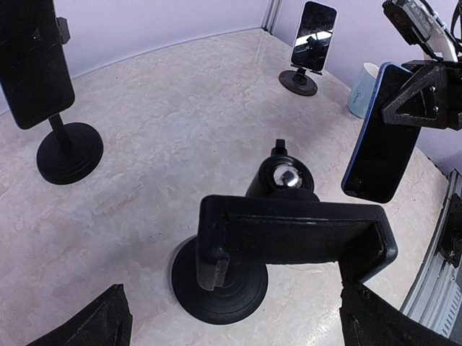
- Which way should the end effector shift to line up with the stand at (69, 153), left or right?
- left
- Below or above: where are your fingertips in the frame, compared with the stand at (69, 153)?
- below
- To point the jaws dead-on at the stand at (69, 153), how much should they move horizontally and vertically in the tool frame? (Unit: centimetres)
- 23.9 centimetres to the left; 2.8 centimetres down
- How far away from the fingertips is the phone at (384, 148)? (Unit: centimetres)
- 22.2 centimetres
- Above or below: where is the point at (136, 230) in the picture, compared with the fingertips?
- above
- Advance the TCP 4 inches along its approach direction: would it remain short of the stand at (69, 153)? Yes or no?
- yes
